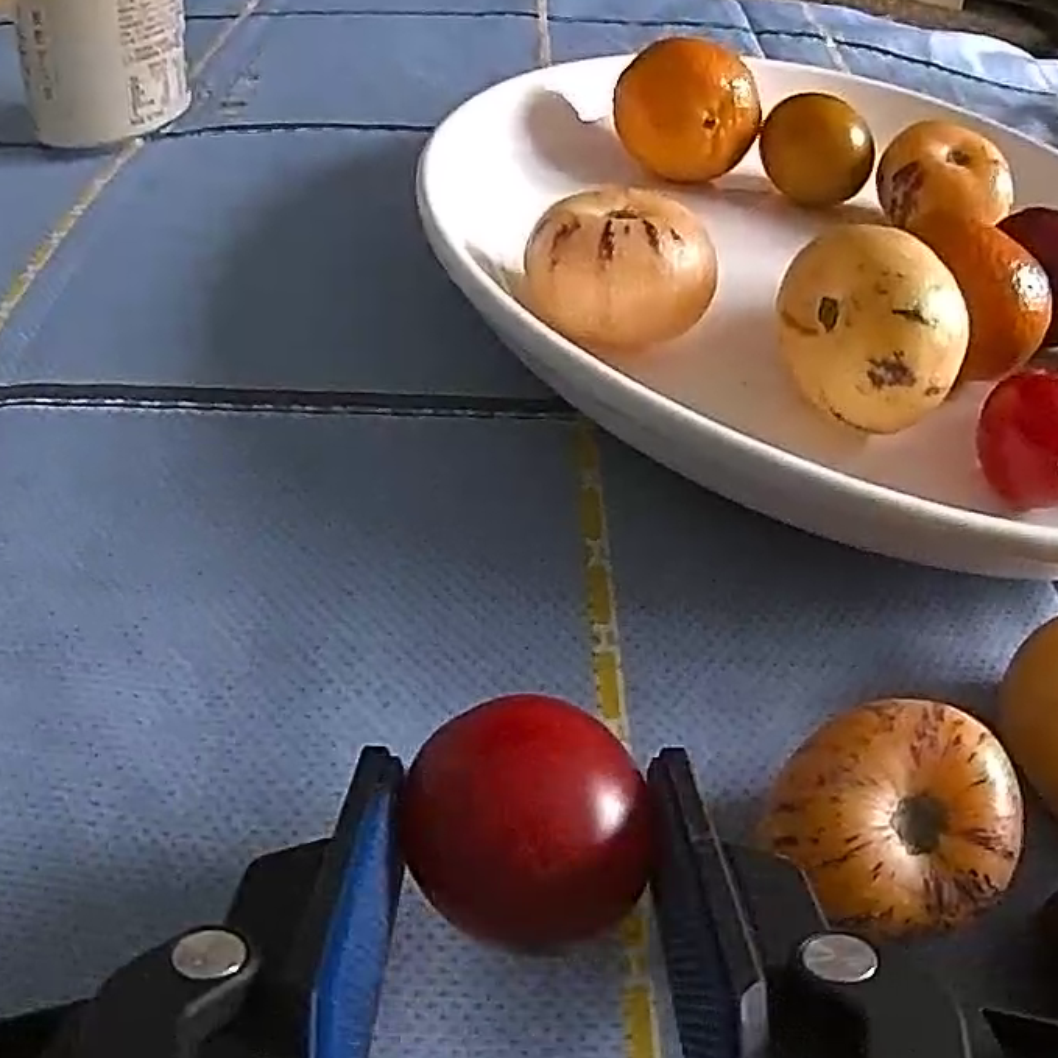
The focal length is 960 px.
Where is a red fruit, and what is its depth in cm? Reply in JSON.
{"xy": [525, 821], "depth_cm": 10.7}
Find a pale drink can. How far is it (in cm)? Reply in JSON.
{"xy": [102, 27], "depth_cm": 27.8}
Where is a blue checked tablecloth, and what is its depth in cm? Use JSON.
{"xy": [55, 564], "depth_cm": 17.8}
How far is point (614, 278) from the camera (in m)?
0.202
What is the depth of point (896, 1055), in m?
0.064
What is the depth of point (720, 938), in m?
0.083
